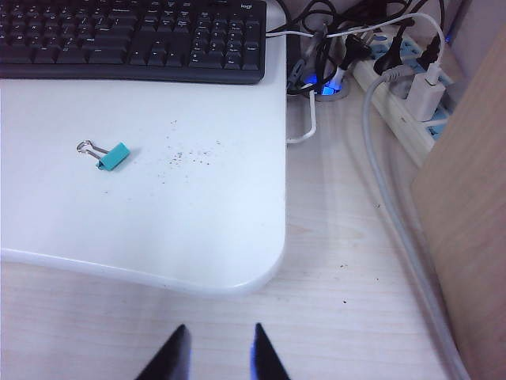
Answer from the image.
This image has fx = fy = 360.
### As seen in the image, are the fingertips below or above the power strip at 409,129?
below

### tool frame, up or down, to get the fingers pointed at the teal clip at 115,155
down

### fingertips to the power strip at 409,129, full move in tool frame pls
right 6.8 inches, down 2.9 inches, forward 12.6 inches

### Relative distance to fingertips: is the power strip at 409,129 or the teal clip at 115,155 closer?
teal clip

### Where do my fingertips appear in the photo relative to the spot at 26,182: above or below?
below

